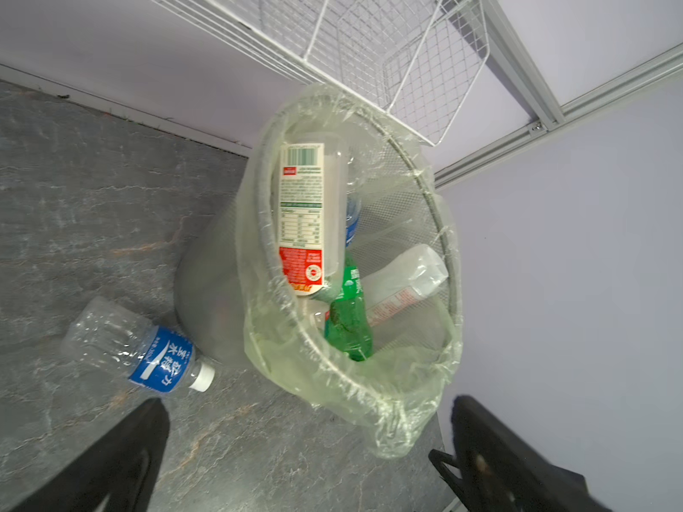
**In which lateral direction, left or right, does the blue label seen at <157, 374> sit relative to the gripper?**
Left.

**What's the forward offset of the blue label seen at <157, 374> from the fingertips along the tool axis? Roughly is fine.**
165 millimeters.

